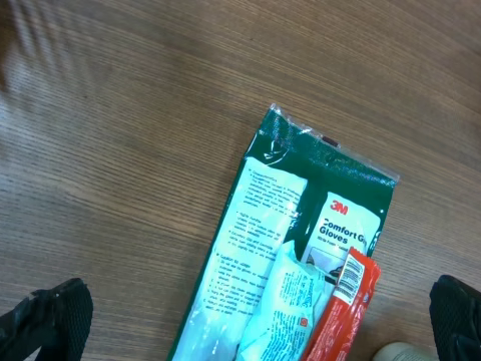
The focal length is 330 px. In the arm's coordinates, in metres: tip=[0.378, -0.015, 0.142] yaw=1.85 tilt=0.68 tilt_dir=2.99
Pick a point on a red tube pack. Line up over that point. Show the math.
Red tube pack: at (337, 327)
Spot straight below the gripper: (193, 257)
Error right in the picture ≈ 0.090 m
Error up in the picture ≈ -0.043 m
Picture right, in the arm's axes = (cos(yaw), sin(yaw)) = (cos(1.85), sin(1.85)) = (-0.276, 0.961)
Picture up, in the arm's axes = (-sin(yaw), cos(yaw)) = (-0.961, -0.276)
Move = error right × picture right + error up × picture up = 0.090 × (-0.276, 0.961) + (-0.043) × (-0.961, -0.276) = (0.016, 0.098) m
Target = tip + move = (0.378, -0.015) + (0.016, 0.098) = (0.394, 0.083) m
Distance to move = √(0.016² + 0.098²) = 0.099 m
Already lined up (within 0.02 m)? 0.099 ≥ 0.02, so no
